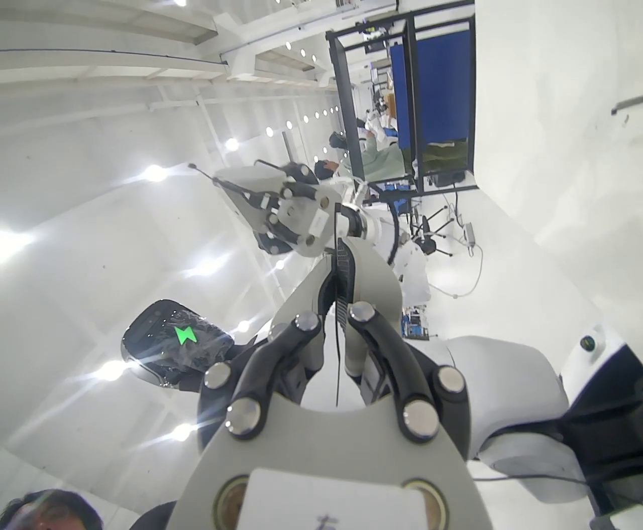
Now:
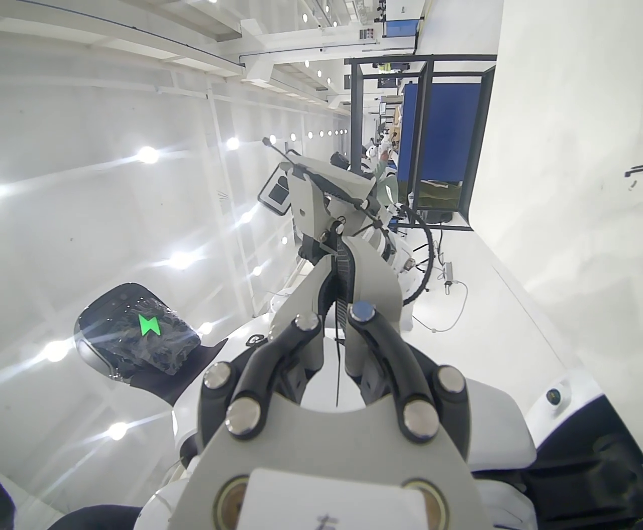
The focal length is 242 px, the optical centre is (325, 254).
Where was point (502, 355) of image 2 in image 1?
[536, 308]
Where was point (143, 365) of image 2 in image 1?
[187, 371]
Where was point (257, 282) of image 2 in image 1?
[283, 275]
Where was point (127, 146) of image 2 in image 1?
[132, 167]
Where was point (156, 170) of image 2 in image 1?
[166, 187]
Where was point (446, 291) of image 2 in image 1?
[469, 253]
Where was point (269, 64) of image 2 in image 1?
[250, 55]
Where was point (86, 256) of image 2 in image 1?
[119, 280]
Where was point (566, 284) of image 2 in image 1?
[574, 233]
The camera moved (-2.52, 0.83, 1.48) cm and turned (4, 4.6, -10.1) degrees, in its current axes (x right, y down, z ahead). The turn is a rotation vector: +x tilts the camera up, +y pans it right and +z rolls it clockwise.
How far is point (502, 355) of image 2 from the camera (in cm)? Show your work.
Same point in image 1: (536, 308)
Lens distortion: small
Without the rotation = (536, 308) rotated by (-4, -4.6, 10.1) degrees = (495, 355)
Parallax in x = 495 − 502 = -7 px, too small to triangulate
Estimated depth ≈ 161.5 cm
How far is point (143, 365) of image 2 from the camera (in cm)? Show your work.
Same point in image 1: (187, 371)
Lens distortion: too large to triangulate
Estimated depth ≈ 44.6 cm
